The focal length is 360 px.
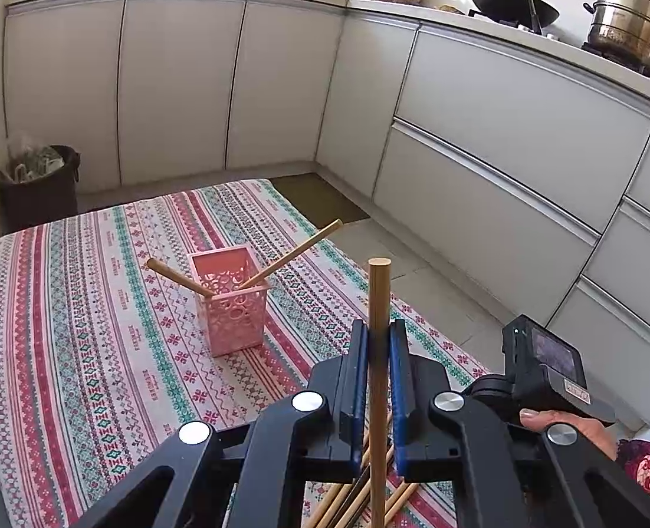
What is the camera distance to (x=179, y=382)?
0.368 metres

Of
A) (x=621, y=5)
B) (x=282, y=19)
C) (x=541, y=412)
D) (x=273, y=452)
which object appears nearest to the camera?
(x=273, y=452)

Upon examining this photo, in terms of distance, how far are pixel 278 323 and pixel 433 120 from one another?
0.779 meters

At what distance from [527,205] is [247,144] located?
0.982 metres

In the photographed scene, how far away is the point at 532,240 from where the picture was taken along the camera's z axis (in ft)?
2.588

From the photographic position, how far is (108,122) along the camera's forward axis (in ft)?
3.053

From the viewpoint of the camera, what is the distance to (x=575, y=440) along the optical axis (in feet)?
0.185

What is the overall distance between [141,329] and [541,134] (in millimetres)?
870

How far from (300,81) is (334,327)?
1.073 m

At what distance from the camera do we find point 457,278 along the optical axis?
105.9 centimetres

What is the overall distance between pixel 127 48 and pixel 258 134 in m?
0.599

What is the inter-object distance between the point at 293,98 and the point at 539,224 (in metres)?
0.970

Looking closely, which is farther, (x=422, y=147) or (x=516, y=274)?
(x=422, y=147)

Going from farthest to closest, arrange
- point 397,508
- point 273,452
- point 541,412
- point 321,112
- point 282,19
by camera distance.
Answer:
point 321,112, point 282,19, point 397,508, point 541,412, point 273,452

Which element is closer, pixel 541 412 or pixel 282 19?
pixel 541 412

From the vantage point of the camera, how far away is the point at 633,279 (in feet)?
1.913

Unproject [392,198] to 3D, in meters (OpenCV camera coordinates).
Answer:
(0.223, -0.219, 1.182)

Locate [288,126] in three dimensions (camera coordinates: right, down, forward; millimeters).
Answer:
(-153, -524, 1328)

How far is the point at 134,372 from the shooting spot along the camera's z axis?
0.360 meters

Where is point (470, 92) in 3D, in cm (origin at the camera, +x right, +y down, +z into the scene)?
(37.2, -45.2, 82.1)

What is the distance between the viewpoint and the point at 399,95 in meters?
1.033

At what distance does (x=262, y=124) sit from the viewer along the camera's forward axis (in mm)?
1265

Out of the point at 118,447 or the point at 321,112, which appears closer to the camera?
the point at 118,447
